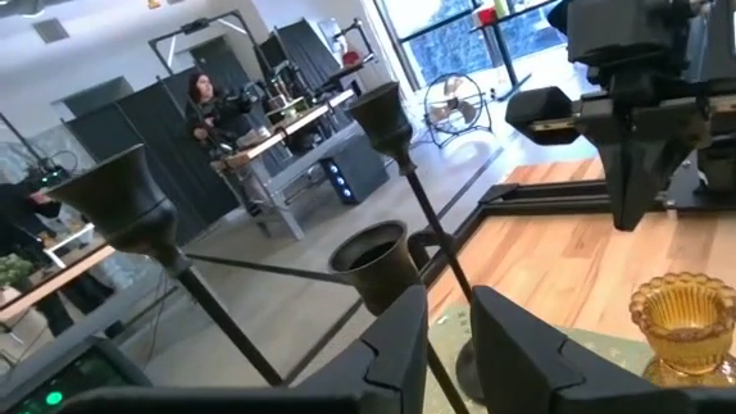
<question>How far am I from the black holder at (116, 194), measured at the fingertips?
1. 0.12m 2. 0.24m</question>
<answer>1</answer>
